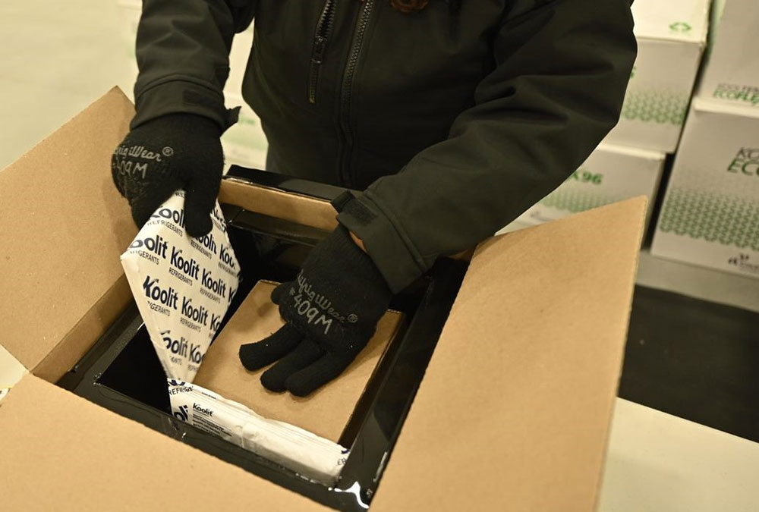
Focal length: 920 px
Q1. Let me know whether the box with green printing at pixel (599, 185) is farther from the camera than 100 centimetres. Answer yes or no.
A1. yes

Q2. From where this photo was taken, how far away is the black knit glove at pixel (322, 317)?
A2. about 91.4 centimetres

Q3. What depth does the camera see the point at (223, 20) at?
A3. about 104.5 centimetres

Q4. Quick one: depth of the point at (698, 2)?
A4. about 152.1 centimetres

